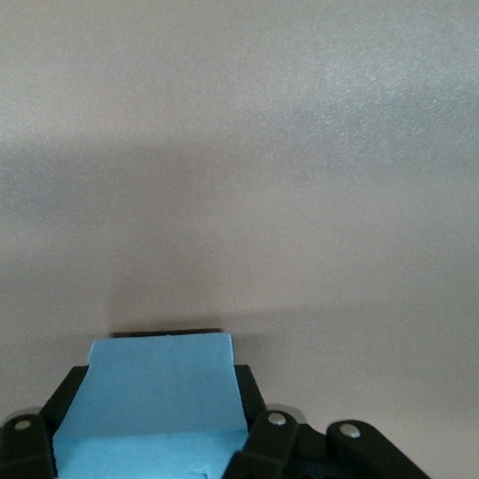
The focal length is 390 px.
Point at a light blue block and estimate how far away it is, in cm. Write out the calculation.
Location: (156, 411)
Opposite edges: (71, 406), (240, 406)
Apparent size = 240 - 71 = 169 px
Real size ~ 5.5 cm
Depth = focal length * real size / apparent size = 390 * 5.5 / 169 = 12.7 cm
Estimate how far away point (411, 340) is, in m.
0.169
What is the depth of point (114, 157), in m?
0.156
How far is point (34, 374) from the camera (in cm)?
18.2
